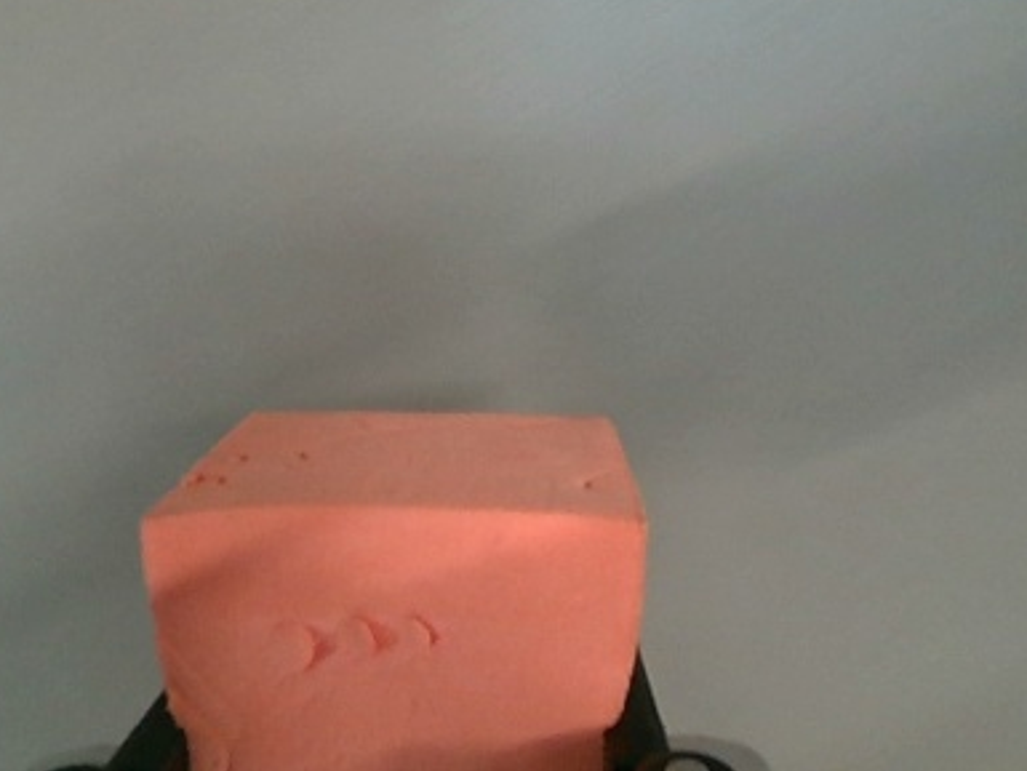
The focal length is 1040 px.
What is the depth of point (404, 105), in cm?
25.1
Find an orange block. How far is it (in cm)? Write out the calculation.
Position in the image: (396, 596)
Edges: (166, 677), (628, 677)
Span in the image = 628 - 166 = 462 px
True span ≈ 5.5 cm
Depth = focal length × true span / span in the image = 1040 × 5.5 / 462 = 12.4 cm
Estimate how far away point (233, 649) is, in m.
0.122
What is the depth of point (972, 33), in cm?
25.1
